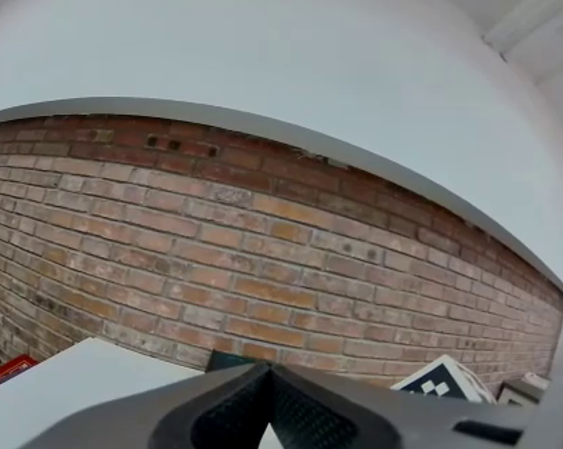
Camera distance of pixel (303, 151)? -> Roughly 63.9 centimetres.
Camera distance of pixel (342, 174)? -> Roughly 64.7 centimetres.
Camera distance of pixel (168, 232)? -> Roughly 54.1 centimetres.
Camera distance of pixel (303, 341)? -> Roughly 54.6 centimetres.
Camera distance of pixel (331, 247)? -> Roughly 60.5 centimetres.
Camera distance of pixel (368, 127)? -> Roughly 51.8 centimetres.
